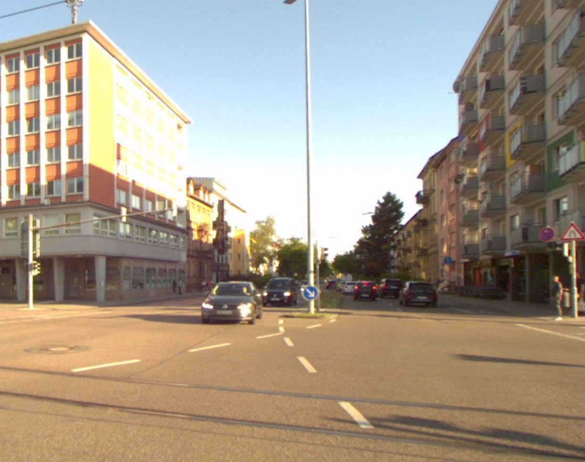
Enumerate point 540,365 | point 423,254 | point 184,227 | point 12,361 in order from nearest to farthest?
point 12,361, point 540,365, point 184,227, point 423,254

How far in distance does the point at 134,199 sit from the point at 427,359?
132 feet

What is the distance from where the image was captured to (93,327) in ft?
48.5

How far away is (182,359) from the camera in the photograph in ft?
30.6

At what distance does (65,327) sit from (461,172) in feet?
142

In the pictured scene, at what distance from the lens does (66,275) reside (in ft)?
129

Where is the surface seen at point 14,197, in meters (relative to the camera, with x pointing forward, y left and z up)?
(38.33, 24.70, 3.40)

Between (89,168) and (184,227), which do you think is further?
(184,227)

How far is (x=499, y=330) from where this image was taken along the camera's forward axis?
1757 cm

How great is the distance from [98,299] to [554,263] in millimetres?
30888

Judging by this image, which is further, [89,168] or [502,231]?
[502,231]

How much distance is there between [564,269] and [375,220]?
55.9 metres

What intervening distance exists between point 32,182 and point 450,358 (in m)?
37.1

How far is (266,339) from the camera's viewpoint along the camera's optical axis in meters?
12.6

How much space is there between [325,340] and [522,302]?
80.2ft

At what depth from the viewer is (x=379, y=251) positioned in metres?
85.7

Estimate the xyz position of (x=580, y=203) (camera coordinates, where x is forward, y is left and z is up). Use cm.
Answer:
(2842, -1266, 110)

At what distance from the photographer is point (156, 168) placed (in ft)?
164

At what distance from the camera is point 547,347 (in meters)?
13.2

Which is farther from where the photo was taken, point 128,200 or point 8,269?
point 8,269

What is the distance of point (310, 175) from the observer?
71.6ft

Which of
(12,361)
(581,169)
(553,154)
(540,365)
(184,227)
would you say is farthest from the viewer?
(184,227)

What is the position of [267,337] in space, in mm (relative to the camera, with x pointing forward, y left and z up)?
(13062, 801, -2830)
